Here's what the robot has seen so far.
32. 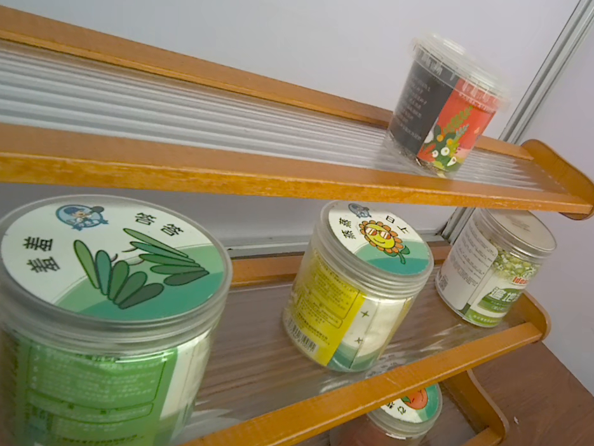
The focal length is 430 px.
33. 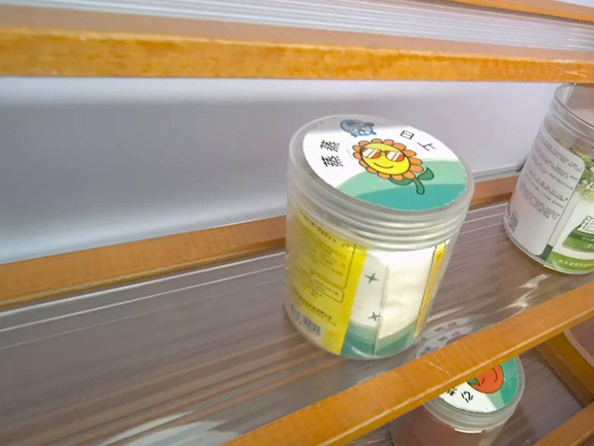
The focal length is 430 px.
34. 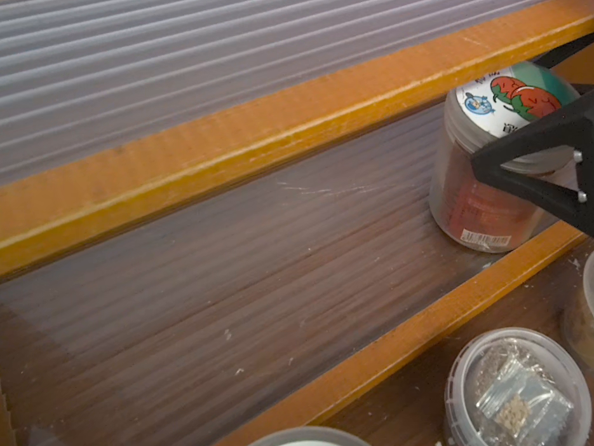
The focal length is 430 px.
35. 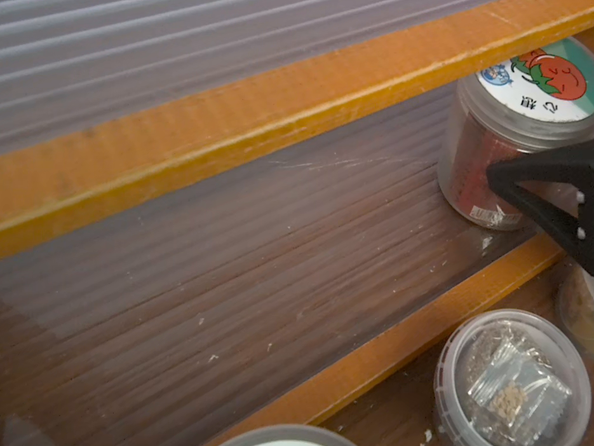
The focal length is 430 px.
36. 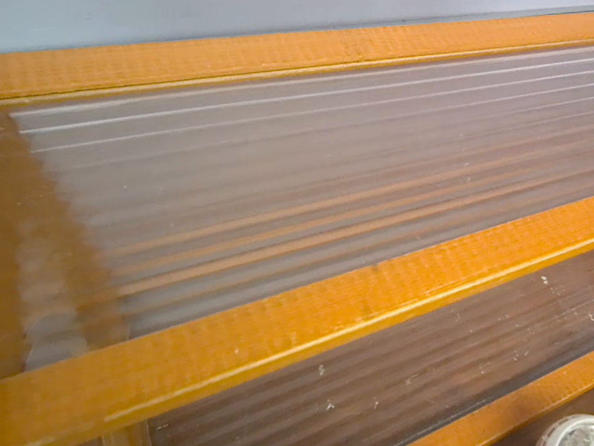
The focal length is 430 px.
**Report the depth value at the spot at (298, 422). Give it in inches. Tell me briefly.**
10.6 inches from the camera.

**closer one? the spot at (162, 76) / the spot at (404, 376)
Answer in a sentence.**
The spot at (162, 76) is closest.

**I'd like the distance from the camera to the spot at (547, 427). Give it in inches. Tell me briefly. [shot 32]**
Somewhere near 20.1 inches.

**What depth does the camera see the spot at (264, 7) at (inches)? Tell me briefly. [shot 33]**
6.1 inches, roughly.

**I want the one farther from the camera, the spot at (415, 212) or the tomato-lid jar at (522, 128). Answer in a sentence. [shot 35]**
The spot at (415, 212) sits farther back.

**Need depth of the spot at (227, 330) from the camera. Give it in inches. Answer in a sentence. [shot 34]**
That's 11.1 inches.

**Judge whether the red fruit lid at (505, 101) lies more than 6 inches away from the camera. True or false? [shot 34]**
True.

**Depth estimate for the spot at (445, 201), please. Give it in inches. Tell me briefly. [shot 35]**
Depth: 11.5 inches.

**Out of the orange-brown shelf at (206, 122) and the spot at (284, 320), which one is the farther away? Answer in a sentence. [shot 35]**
The spot at (284, 320) is further.

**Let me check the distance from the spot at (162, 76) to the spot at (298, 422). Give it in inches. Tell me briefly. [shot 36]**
Somewhere around 7.5 inches.

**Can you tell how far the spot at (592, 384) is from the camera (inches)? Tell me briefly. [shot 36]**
Looks like 9.9 inches.

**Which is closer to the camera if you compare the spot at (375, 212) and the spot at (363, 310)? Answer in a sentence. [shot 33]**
The spot at (375, 212) sits closer.

